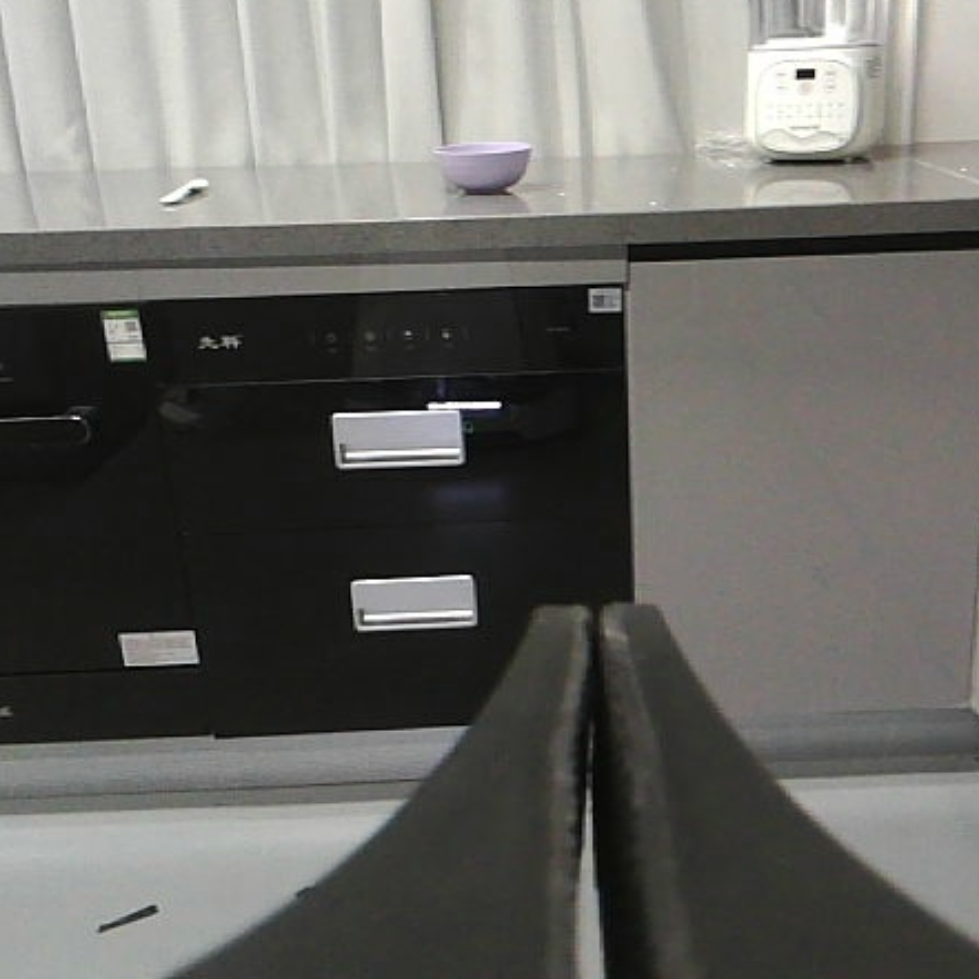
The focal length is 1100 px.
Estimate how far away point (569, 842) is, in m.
0.074
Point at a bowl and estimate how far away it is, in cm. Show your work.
Pixel: (485, 163)
Edges: (440, 168), (527, 168)
Span in the image = 527 - 440 = 87 px
True span ~ 11.3 cm
Distance from the camera = focal length * true span / span in the image = 1100 * 11.3 / 87 = 142.9 cm
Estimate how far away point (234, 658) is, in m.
1.495
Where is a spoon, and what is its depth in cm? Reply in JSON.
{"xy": [185, 189], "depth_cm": 153.9}
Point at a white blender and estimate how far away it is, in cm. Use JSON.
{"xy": [815, 36], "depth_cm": 163.6}
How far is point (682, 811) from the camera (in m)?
0.077
